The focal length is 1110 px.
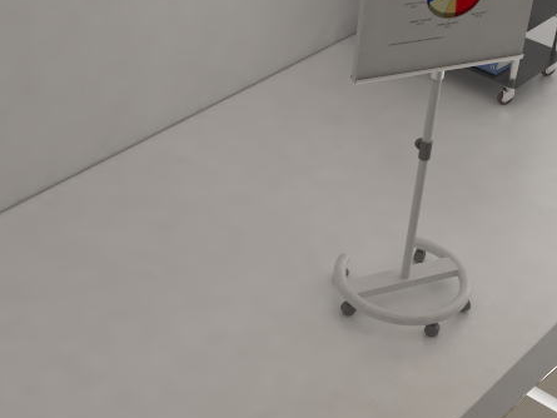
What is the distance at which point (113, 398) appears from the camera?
3.88m

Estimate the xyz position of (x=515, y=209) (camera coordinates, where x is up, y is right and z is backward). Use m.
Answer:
(0.00, 1.07, -4.98)

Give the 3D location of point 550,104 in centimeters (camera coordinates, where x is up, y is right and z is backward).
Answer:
(55, 142, -579)

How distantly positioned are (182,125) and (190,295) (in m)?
1.28

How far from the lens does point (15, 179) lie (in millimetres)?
4717

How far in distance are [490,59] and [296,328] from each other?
4.08ft

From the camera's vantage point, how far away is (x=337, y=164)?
5192 millimetres

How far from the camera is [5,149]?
4600mm

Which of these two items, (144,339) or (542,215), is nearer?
(144,339)

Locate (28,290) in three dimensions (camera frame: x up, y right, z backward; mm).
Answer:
(-318, -970, -4322)

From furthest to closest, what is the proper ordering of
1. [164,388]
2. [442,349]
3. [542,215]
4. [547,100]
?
[547,100] > [542,215] > [442,349] > [164,388]

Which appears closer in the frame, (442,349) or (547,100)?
(442,349)

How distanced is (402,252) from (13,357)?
1.65m

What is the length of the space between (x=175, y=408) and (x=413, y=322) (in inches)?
37.5

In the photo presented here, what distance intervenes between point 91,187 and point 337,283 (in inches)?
50.2

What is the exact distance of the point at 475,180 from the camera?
203 inches

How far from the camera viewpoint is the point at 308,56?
6046 millimetres

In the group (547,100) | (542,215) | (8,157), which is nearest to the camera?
(8,157)

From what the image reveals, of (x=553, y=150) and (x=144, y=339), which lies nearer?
(x=144, y=339)

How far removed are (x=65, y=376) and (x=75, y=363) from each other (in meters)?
0.07

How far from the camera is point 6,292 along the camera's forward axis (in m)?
4.31

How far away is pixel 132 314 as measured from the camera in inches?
167

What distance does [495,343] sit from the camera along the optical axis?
4.23m
